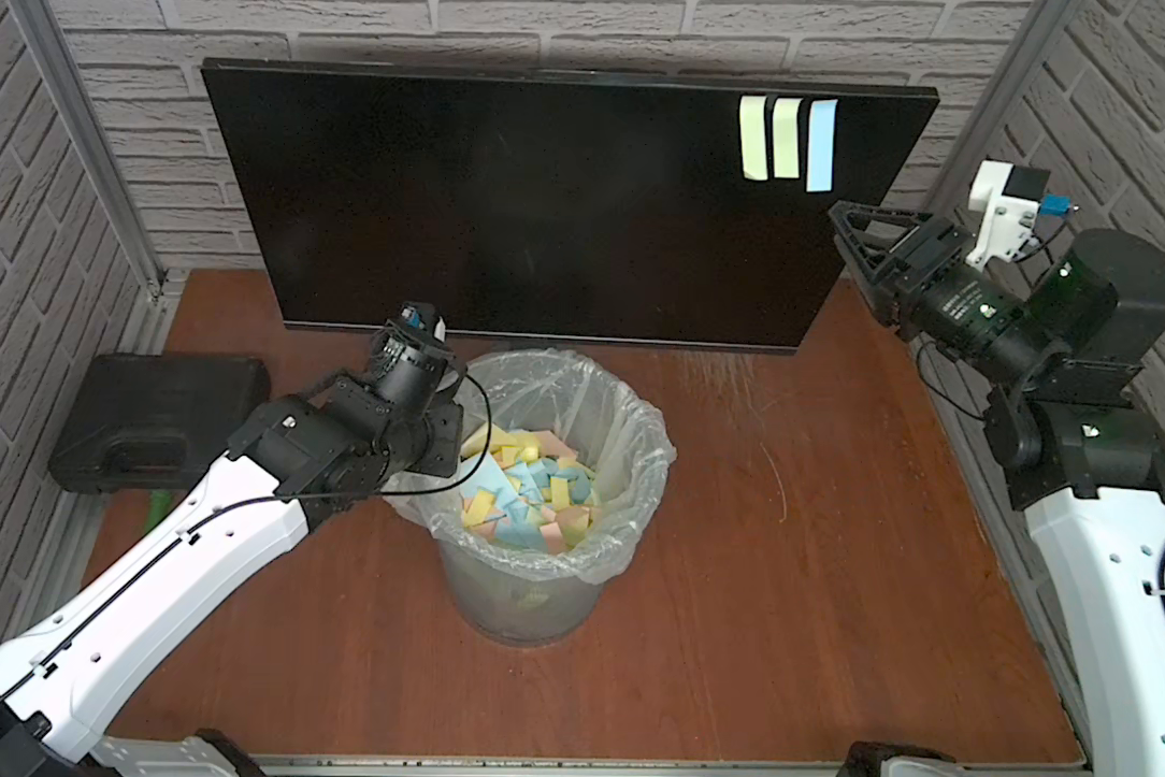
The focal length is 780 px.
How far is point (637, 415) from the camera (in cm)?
74.9
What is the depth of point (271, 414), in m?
0.52
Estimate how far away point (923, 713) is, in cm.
83.5
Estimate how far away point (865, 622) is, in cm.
89.6
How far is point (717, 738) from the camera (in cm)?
81.5
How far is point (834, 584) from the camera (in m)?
0.92
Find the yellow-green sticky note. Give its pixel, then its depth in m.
(785, 114), 0.651 m
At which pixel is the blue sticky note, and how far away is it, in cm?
(822, 112), 64.7 cm
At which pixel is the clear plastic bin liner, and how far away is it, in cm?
(558, 476), 90.1 cm
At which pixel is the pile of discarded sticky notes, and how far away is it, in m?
(526, 487), 0.855 m
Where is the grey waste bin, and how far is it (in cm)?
(526, 606), 77.1 cm
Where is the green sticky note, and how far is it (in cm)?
(751, 109), 64.7 cm
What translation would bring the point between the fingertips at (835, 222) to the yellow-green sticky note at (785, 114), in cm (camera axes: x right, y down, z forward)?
-4.0, -9.1, 0.4
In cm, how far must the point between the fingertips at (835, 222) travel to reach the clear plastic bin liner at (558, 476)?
41.2
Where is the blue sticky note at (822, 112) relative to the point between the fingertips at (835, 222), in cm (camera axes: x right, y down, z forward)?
-1.1, -9.2, 0.0
